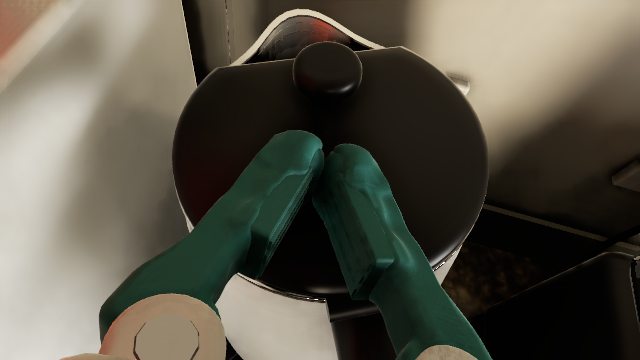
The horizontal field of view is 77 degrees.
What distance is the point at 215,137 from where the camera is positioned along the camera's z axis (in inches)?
5.66

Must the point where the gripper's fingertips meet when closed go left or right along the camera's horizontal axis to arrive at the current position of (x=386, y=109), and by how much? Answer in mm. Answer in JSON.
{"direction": "right", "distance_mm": 25}

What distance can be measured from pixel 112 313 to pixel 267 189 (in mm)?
42

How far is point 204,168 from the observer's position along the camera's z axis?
0.453ft

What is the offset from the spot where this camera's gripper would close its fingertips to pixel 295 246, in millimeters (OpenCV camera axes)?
(-7, 25, 2)

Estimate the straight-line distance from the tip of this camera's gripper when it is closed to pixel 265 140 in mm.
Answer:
28

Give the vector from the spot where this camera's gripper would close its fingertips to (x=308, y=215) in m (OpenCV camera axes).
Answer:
(-0.003, 0.016, 0.006)

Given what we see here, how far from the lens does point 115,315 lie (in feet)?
0.212

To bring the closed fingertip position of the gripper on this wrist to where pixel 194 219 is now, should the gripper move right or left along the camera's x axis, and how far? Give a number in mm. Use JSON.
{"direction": "left", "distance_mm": 41}

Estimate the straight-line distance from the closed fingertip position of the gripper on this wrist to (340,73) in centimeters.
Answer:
3.3

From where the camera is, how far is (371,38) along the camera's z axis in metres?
0.258

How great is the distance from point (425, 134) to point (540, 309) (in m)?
0.171

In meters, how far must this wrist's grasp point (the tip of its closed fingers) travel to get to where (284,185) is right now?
0.027

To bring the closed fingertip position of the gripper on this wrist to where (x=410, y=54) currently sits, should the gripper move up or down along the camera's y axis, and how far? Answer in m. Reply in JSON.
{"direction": "up", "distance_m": 0.049}

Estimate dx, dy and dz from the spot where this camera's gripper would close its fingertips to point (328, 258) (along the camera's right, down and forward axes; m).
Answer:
(0.003, 0.029, 0.001)

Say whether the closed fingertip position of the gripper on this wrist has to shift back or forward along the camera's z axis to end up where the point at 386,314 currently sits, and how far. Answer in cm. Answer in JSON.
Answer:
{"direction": "back", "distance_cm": 3.1}

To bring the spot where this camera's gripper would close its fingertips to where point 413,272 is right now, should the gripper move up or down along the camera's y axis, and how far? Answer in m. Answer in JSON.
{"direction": "down", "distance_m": 0.025}

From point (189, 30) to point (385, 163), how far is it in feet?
0.708

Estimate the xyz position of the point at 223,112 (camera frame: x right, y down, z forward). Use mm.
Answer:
(-36, -25, 149)

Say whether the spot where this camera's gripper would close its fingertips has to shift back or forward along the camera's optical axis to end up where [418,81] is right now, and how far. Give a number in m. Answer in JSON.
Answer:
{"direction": "forward", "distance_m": 0.037}
